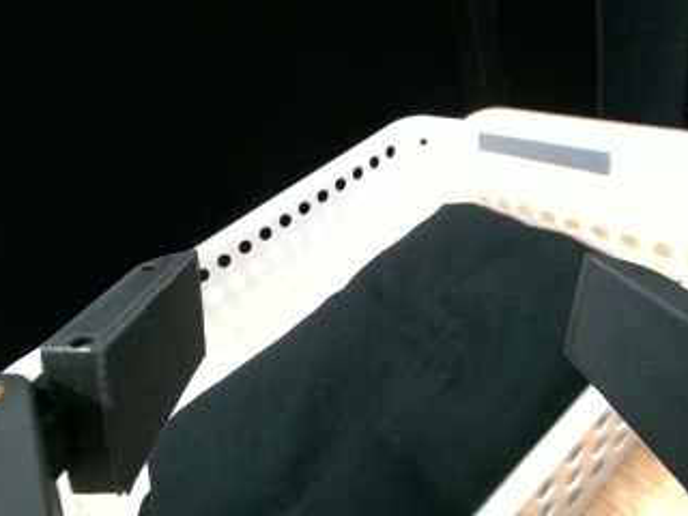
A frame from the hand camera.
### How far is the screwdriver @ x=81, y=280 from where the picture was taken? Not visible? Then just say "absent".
absent

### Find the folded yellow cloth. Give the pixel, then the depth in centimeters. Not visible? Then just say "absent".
absent

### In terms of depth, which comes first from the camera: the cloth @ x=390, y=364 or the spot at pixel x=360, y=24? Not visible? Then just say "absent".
the cloth @ x=390, y=364

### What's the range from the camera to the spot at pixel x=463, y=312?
approx. 22.1 cm

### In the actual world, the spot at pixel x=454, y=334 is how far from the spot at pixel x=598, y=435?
approx. 7.3 cm

